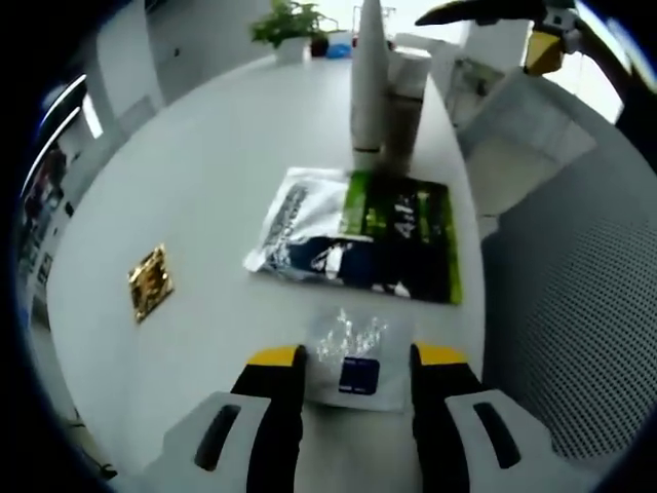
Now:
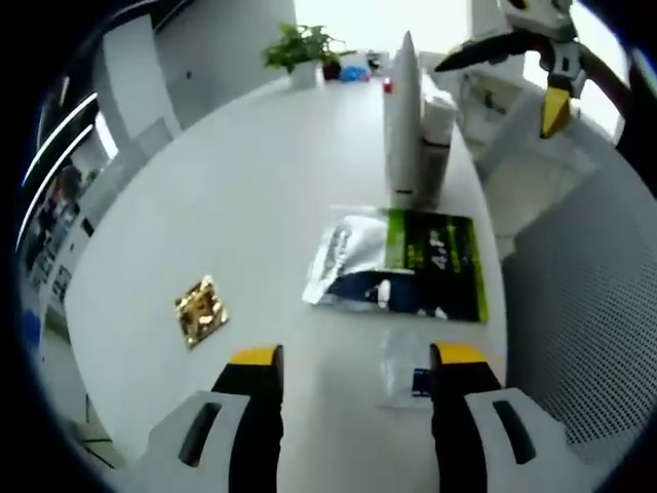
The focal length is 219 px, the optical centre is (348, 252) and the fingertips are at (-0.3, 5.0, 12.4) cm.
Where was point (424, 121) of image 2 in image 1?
[392, 73]
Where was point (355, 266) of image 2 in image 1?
[305, 231]
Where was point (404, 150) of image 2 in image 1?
[369, 103]
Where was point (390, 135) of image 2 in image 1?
[353, 87]
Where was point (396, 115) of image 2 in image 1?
[359, 64]
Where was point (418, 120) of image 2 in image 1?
[384, 71]
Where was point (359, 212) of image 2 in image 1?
[318, 174]
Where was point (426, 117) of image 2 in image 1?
[395, 69]
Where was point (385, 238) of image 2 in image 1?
[343, 201]
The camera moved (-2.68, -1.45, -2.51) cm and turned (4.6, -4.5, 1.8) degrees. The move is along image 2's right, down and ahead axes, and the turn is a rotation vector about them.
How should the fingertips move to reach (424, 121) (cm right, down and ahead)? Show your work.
Same point in image 1: (392, 73)
Lens distortion: too large to triangulate
Depth by eye ≈ 15.0 cm
Right of the camera ≈ 6.3 cm
Down from the camera ≈ -10.9 cm
Offset = (right, down, depth) - fingertips = (6.3, -10.9, 15.0) - (-0.3, 5.0, 12.4) = (6.6, -15.9, 2.6) cm
Would closing now pinch that exact spot? no
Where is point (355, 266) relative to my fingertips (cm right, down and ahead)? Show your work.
Same point in image 1: (305, 231)
Lens distortion: small
Corrected for the turn = (305, 231) rotated by (-4.6, 4.5, -1.8) degrees = (322, 250)
Shift in x = 322 - 355 = -33 px
Pixels from centre = 322 - 348 = -26 px
Depth = (focal length × move right - pixels from centre × move ahead) / shift = (219 × (-2.68) - (-26) × (-2.51)) / (-33) = (-586.92 - 65.26) / (-33) = -652.18 / (-33) = 19.8 cm
Right of the camera = (x - centre x) × depth / focal length = (355 - 348) × 19.8 / 219 = 0.6 cm
Down from the camera = (y - centre y) × depth / focal length = (266 - 252) × 19.8 / 219 = 1.3 cm
Offset = (right, down, depth) - fingertips = (0.6, 1.3, 19.8) - (-0.3, 5.0, 12.4) = (0.9, -3.7, 7.4) cm
Would closing now pinch that exact spot? no
